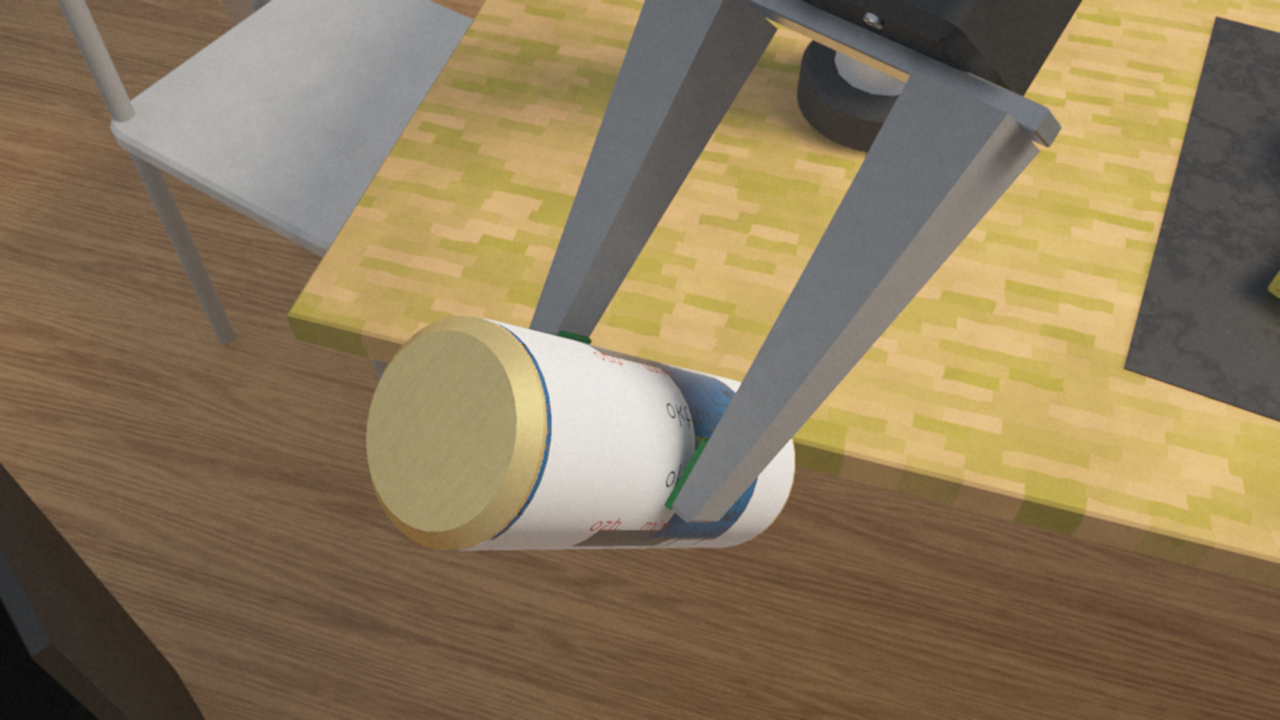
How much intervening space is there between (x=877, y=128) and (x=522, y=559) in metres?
0.98

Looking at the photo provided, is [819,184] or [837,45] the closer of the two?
[837,45]

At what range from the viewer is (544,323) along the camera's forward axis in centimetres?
31.5

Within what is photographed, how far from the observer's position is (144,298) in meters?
1.85

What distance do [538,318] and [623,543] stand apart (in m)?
0.07

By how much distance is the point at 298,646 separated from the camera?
1.49 m

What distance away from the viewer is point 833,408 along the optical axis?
0.65m

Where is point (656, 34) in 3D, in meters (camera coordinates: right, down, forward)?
(0.004, -0.087, 0.300)

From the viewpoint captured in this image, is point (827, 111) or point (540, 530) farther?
point (827, 111)

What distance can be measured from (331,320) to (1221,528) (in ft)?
1.72

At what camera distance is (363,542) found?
158.8cm

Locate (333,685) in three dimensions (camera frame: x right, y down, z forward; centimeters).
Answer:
(-39.9, 42.3, 146.3)

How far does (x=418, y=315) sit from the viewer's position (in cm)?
69.2

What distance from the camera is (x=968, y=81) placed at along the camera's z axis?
0.846 feet

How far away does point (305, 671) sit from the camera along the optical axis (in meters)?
1.47

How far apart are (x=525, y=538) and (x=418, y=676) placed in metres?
1.30

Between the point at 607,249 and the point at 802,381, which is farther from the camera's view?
the point at 607,249

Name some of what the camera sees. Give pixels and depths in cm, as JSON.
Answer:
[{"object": "can", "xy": [548, 444], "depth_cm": 24.1}]
